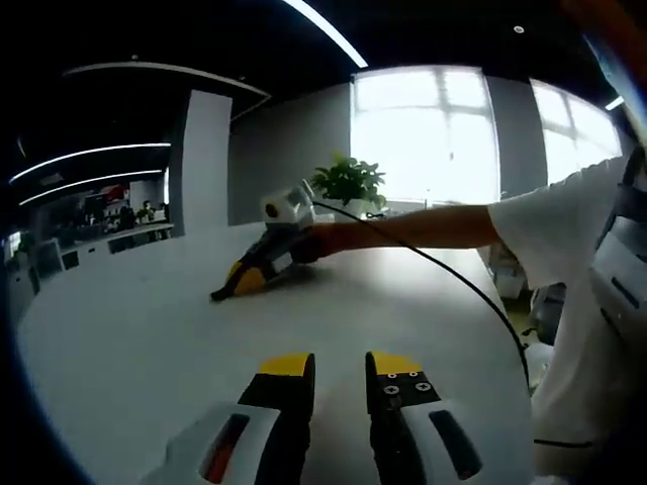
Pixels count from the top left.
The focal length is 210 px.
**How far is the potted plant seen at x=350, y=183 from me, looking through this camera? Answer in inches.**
38.6 in

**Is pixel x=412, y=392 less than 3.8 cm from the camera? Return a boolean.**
False

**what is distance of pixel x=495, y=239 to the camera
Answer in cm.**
26.3 cm

